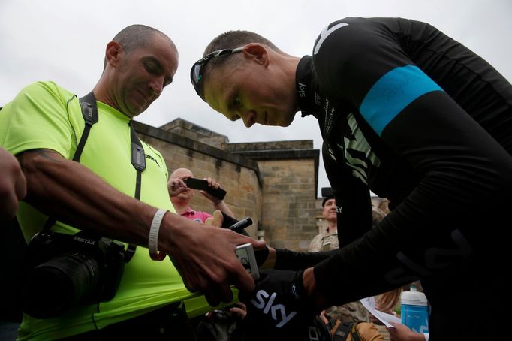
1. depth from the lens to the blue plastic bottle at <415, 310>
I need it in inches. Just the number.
43.3
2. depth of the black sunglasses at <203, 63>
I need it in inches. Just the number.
34.1
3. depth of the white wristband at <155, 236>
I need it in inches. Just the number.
24.1
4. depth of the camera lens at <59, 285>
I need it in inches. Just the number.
22.3
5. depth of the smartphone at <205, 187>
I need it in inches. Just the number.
53.7
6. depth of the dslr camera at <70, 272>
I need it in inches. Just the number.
22.5
